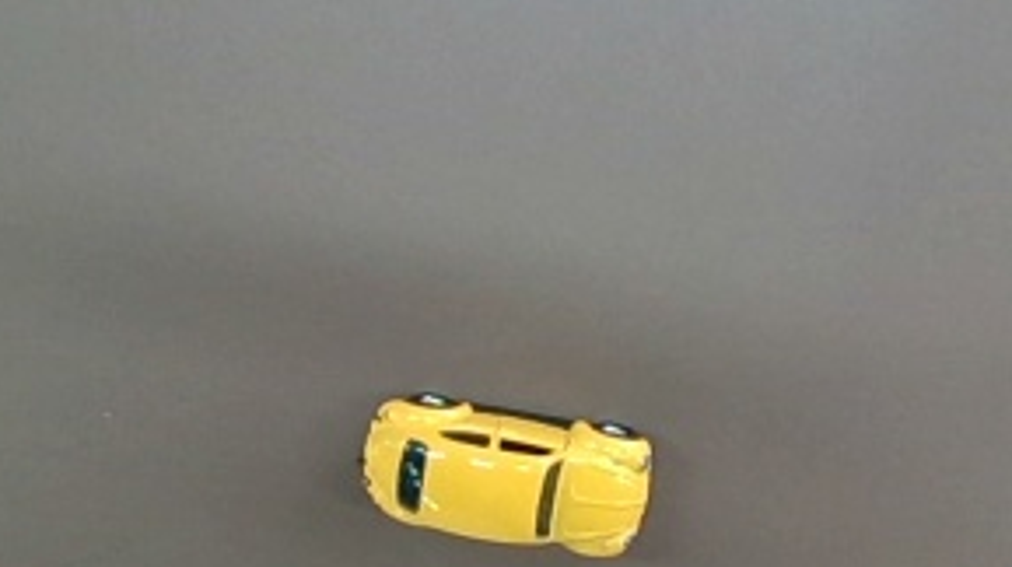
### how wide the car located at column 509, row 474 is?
The car located at column 509, row 474: about 4.6 cm.

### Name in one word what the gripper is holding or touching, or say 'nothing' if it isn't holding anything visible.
Nothing

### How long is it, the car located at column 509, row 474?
10.6 cm.

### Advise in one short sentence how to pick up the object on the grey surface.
Grip it gently across its two long sides so it doesn't roll away on its wheels.

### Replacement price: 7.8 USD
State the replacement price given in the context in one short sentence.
The replacement price is 7.8 USD.

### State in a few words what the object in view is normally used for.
Playing with or collecting

